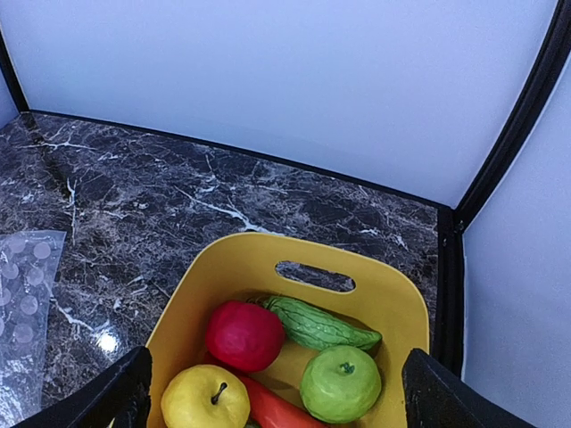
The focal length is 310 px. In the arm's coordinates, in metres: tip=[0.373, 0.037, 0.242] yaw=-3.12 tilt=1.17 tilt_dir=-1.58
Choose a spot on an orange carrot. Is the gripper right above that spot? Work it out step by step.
Orange carrot: at (272, 408)
Going straight down, the gripper lands at: (266, 412)
Offset right in the image ≈ 0.006 m
Offset up in the image ≈ 0.004 m
Image right, in the arm's axes = (cos(yaw), sin(yaw)) = (cos(-3.12), sin(-3.12)) = (-1.000, -0.022)
Image up, in the arm's axes = (-sin(yaw), cos(yaw)) = (0.022, -1.000)
Move = offset right × image right + offset up × image up = 0.006 × (-1.000, -0.022) + 0.004 × (0.022, -1.000) = (-0.006, -0.004) m
New position = tip + move = (0.373, 0.037) + (-0.006, -0.004) = (0.367, 0.033) m
Length of the move = √((-0.006)² + (-0.004)²) = 0.007 m
Lined up (within 0.02 m)? 0.007 < 0.02, so yes
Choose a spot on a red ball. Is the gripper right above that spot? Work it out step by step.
Red ball: at (244, 334)
Going straight down, the gripper lands at: (266, 412)
Offset right in the image ≈ -0.021 m
Offset up in the image ≈ 0.065 m
Image right, in the arm's axes = (cos(yaw), sin(yaw)) = (cos(-3.12), sin(-3.12)) = (-1.000, -0.022)
Image up, in the arm's axes = (-sin(yaw), cos(yaw)) = (0.022, -1.000)
Move = offset right × image right + offset up × image up = -0.021 × (-1.000, -0.022) + 0.065 × (0.022, -1.000) = (0.022, -0.065) m
New position = tip + move = (0.373, 0.037) + (0.022, -0.065) = (0.395, -0.028) m
Length of the move = √(0.022² + (-0.065)²) = 0.069 m
Lined up (within 0.02 m)? 0.069 ≥ 0.02, so no
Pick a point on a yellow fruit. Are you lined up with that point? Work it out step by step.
Yellow fruit: at (205, 399)
Going straight down, the gripper lands at: (266, 412)
Offset right in the image ≈ -0.049 m
Offset up in the image ≈ 0.005 m
Image right, in the arm's axes = (cos(yaw), sin(yaw)) = (cos(-3.12), sin(-3.12)) = (-1.000, -0.022)
Image up, in the arm's axes = (-sin(yaw), cos(yaw)) = (0.022, -1.000)
Move = offset right × image right + offset up × image up = -0.049 × (-1.000, -0.022) + 0.005 × (0.022, -1.000) = (0.049, -0.004) m
New position = tip + move = (0.373, 0.037) + (0.049, -0.004) = (0.422, 0.033) m
Length of the move = √(0.049² + (-0.004)²) = 0.049 m
Lined up (within 0.02 m)? 0.049 ≥ 0.02, so no
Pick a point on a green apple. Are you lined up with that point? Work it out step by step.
Green apple: at (340, 383)
Going straight down, the gripper lands at: (266, 412)
Offset right in the image ≈ 0.062 m
Offset up in the image ≈ 0.021 m
Image right, in the arm's axes = (cos(yaw), sin(yaw)) = (cos(-3.12), sin(-3.12)) = (-1.000, -0.022)
Image up, in the arm's axes = (-sin(yaw), cos(yaw)) = (0.022, -1.000)
Move = offset right × image right + offset up × image up = 0.062 × (-1.000, -0.022) + 0.021 × (0.022, -1.000) = (-0.062, -0.022) m
New position = tip + move = (0.373, 0.037) + (-0.062, -0.022) = (0.311, 0.015) m
Length of the move = √((-0.062)² + (-0.022)²) = 0.066 m
Lined up (within 0.02 m)? 0.066 ≥ 0.02, so no
